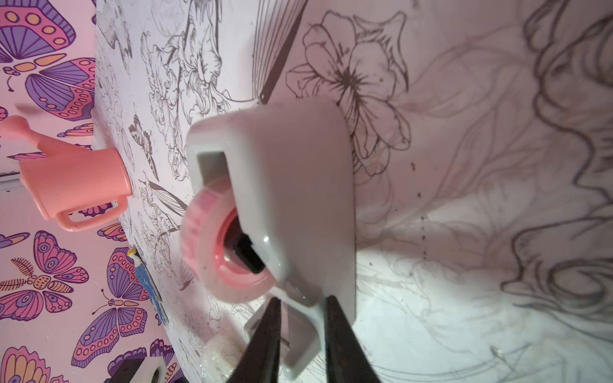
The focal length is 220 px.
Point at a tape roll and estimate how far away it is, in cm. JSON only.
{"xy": [220, 272], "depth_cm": 7.8}
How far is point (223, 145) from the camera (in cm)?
7.0
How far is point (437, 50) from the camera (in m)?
0.067
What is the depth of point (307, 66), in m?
0.098
